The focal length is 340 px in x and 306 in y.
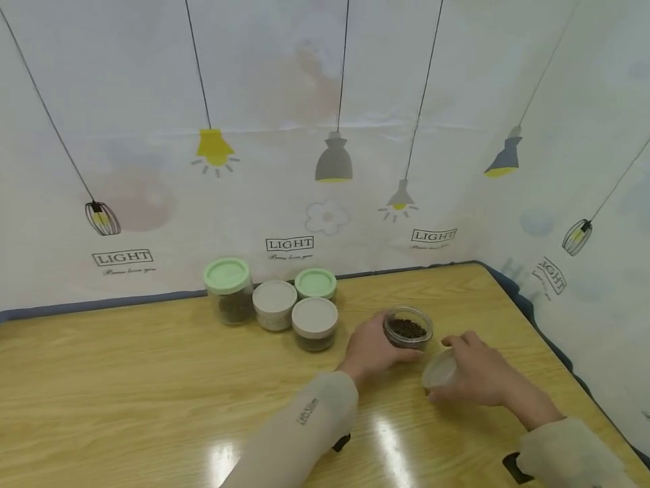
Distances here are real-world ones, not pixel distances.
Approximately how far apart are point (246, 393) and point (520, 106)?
2.121ft

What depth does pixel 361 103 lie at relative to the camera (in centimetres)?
49.9

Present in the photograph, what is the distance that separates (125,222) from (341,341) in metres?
0.42

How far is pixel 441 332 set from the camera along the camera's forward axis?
62.6 centimetres

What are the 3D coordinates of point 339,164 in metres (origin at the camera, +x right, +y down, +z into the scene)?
(0.024, -0.147, 0.563)

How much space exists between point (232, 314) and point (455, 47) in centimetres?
58.0

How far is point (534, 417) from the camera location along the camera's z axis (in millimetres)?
363

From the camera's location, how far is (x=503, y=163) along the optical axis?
578 millimetres

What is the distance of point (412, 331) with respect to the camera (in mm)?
584

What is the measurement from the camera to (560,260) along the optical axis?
58.3 centimetres

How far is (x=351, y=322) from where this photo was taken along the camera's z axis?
633 mm

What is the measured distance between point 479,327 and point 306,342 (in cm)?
32.2

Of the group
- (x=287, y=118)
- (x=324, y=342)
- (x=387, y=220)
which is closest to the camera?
(x=287, y=118)

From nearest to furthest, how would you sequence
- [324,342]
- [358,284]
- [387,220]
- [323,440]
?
[323,440] < [324,342] < [387,220] < [358,284]

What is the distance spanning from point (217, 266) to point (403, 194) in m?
0.36

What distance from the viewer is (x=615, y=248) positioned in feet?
1.56

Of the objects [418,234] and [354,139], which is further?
[418,234]

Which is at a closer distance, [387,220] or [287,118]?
[287,118]

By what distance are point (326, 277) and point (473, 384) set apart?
31.0cm

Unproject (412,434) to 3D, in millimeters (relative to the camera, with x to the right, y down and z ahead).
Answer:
(129, 311, 500)

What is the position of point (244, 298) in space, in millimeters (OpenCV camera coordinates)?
(-145, 108, 607)

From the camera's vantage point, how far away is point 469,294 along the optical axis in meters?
0.69

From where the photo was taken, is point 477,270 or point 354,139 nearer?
point 354,139
